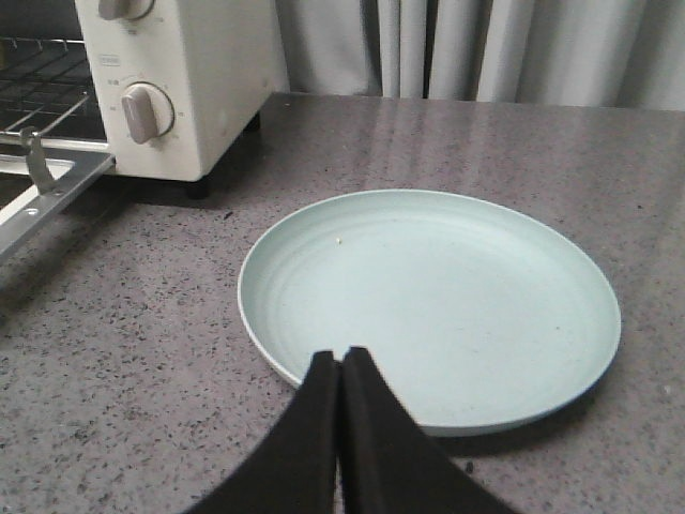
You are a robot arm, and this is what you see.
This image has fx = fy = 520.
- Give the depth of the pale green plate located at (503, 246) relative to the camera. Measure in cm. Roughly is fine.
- The camera sees the pale green plate located at (503, 246) at a depth of 34 centimetres.
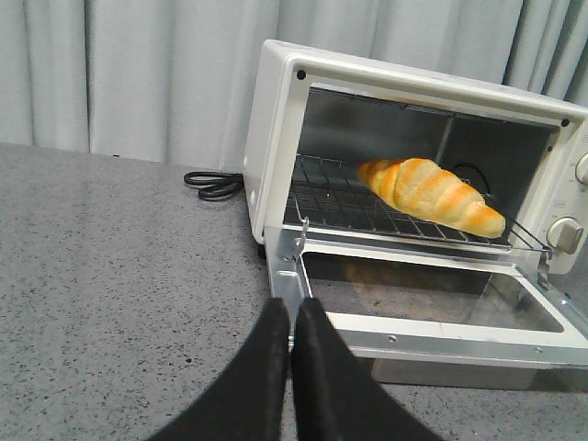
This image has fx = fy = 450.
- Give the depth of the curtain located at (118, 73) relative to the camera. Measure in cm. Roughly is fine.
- The camera sees the curtain located at (118, 73) at a depth of 62 centimetres.
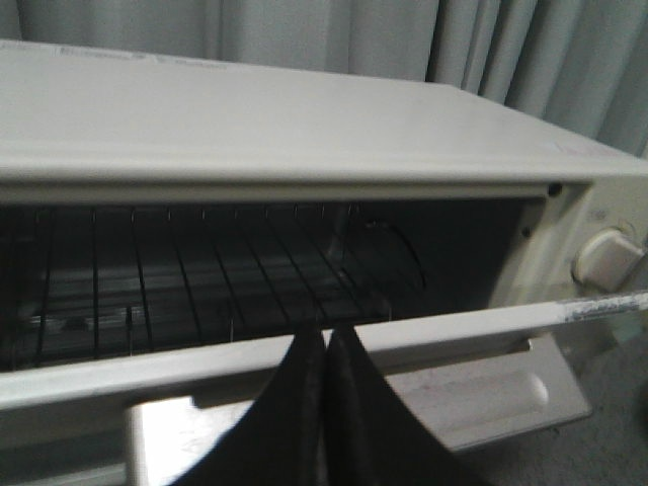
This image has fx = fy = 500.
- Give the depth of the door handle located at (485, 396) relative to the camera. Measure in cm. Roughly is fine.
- The camera sees the door handle located at (485, 396) at a depth of 20 centimetres.
